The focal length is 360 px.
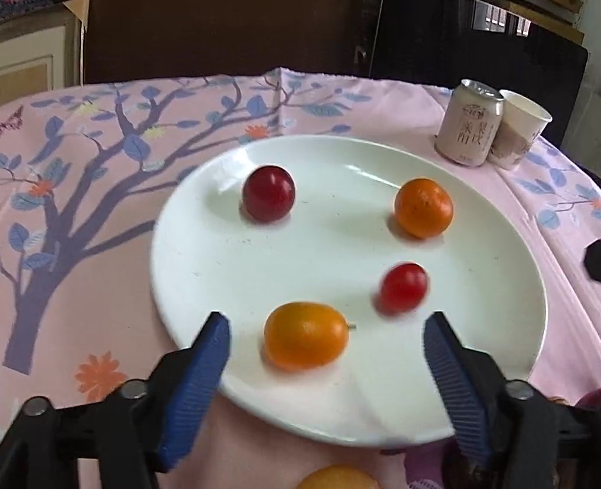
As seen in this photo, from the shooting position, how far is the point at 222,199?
0.26 meters

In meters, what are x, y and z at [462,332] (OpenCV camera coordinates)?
(0.101, 0.056, 0.207)

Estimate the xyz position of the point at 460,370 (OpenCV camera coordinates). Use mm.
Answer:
(41, 33, 83)

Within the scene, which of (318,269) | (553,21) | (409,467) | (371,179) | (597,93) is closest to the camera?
(409,467)

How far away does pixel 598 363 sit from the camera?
0.19 meters

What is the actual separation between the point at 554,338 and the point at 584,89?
1.58m

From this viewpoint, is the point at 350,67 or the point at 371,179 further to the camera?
the point at 350,67

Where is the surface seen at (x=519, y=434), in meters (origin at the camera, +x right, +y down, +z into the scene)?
(0.044, 0.040, 0.056)

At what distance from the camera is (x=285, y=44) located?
0.94 m

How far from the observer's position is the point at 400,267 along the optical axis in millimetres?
207

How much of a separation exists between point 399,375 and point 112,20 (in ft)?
3.58

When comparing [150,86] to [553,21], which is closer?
[150,86]

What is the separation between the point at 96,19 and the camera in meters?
0.76

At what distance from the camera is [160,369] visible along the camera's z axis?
0.282ft

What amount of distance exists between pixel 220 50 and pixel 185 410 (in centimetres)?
104.6

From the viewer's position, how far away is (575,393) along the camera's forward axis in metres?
0.18

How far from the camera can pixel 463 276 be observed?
0.24 metres

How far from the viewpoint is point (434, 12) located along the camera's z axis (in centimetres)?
85.9

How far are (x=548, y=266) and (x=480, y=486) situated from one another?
8.67 inches

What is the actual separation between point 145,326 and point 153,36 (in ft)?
3.15

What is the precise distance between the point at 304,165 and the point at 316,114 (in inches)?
5.61

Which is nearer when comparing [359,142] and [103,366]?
[103,366]

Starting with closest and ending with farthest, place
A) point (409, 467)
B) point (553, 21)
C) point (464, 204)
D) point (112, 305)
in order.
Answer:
1. point (409, 467)
2. point (112, 305)
3. point (464, 204)
4. point (553, 21)
